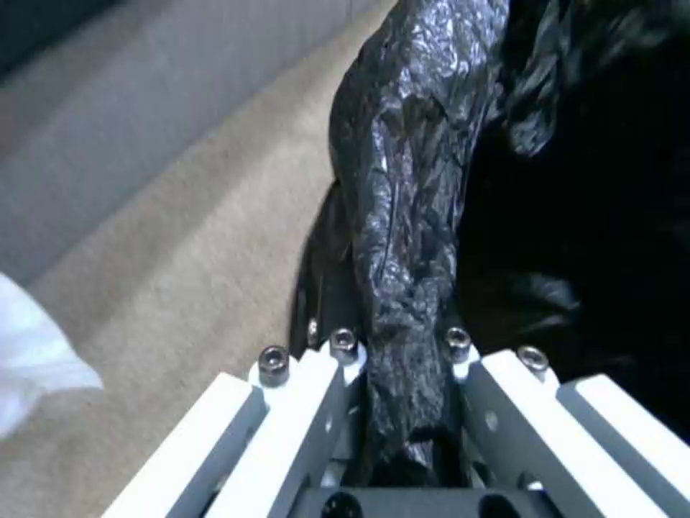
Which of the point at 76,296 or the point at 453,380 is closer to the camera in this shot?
the point at 453,380

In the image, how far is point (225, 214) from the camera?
0.433 metres

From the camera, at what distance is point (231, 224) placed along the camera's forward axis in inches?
16.88

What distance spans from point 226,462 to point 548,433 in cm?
6.4

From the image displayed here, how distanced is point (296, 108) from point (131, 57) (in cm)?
21.3

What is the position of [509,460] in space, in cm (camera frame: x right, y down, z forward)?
(3.6, 3.3, 7.6)

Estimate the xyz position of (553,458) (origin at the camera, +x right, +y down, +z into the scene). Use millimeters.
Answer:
(38, 27, 62)

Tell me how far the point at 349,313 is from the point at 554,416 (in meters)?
0.057

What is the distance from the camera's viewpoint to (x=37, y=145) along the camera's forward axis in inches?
12.60

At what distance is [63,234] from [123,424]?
17.8 cm

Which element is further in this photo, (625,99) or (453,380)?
(625,99)

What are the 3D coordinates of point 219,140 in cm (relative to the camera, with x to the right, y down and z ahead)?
(-16.6, -11.8, 47.0)

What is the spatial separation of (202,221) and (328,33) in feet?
0.944

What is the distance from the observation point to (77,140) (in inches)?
13.53

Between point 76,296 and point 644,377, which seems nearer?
point 644,377

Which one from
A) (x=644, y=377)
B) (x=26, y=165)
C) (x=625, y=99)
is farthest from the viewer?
(x=26, y=165)

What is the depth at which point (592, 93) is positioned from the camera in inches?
6.83

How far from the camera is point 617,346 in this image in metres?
0.207

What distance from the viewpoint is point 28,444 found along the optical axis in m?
0.337

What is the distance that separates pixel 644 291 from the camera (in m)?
0.192

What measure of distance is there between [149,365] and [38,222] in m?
0.159

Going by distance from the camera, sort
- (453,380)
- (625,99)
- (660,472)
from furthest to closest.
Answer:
1. (625,99)
2. (453,380)
3. (660,472)

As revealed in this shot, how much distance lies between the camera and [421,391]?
0.089 meters
